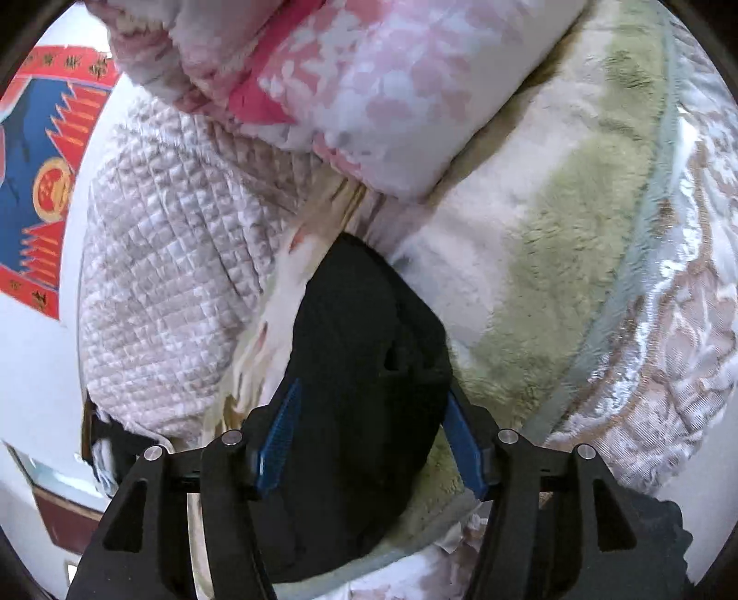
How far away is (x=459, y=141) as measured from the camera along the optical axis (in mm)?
147

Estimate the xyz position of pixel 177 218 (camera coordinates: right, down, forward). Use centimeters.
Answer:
(-35.0, -16.7, 41.9)

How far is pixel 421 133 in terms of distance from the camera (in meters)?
0.130

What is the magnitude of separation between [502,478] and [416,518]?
105mm

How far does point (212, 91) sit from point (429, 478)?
0.475m

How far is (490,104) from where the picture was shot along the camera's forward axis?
0.419 ft

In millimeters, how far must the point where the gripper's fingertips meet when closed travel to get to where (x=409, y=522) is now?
97

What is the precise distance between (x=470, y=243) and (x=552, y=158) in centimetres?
6.9

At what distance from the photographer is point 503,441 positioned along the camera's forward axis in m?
0.071

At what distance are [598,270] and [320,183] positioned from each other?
432mm

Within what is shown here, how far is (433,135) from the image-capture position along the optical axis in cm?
13.4

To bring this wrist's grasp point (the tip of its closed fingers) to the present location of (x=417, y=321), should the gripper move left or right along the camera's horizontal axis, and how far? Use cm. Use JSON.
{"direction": "right", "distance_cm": 2.7}

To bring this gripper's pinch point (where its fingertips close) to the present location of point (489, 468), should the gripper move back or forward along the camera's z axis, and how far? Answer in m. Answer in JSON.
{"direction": "back", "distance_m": 0.064}

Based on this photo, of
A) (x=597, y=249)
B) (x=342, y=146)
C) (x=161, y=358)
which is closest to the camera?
(x=597, y=249)

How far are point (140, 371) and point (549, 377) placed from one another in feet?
2.693

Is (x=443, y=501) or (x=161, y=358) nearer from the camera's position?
(x=443, y=501)

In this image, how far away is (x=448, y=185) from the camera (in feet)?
0.573

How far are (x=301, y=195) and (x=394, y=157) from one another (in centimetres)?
39.8

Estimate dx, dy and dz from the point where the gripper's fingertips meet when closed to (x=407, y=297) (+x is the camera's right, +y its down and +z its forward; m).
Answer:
(0.023, -0.044, 0.044)

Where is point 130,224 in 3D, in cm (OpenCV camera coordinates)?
(-45.5, -16.3, 38.4)

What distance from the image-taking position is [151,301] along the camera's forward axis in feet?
1.635

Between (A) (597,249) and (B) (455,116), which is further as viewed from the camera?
(B) (455,116)

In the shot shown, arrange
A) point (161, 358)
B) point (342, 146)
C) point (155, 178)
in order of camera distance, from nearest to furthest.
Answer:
1. point (342, 146)
2. point (155, 178)
3. point (161, 358)

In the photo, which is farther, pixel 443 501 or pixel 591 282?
pixel 443 501

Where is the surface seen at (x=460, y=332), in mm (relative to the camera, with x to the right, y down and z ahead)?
(49, 13, 145)

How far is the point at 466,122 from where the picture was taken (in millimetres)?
131

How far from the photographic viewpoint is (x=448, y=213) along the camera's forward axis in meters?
0.166
